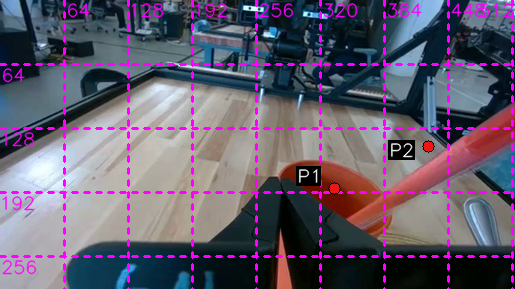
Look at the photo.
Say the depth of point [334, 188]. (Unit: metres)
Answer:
0.231
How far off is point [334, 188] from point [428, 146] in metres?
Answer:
0.458
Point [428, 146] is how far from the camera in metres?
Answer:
0.569
